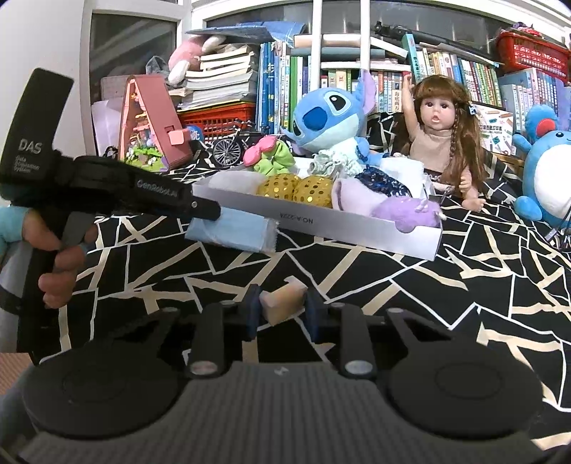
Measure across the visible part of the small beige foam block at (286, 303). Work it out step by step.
Actual size ≈ 1.5 cm
Edges: (278, 288), (293, 315)
Size in pixels = sqrt((293 - 278)^2 + (315 - 288)^2) = 31 px
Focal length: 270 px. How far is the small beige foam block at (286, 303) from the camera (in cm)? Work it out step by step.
Distance from the camera = focal length * actual size / size in pixels = 270 * 1.5 / 31 = 13.1 cm
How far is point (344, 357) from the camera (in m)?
0.061
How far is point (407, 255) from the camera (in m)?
0.240
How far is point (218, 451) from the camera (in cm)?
3.2
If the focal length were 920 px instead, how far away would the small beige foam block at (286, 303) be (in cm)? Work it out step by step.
Distance from the camera = focal length * actual size / size in pixels = 920 * 1.5 / 31 = 44.5 cm
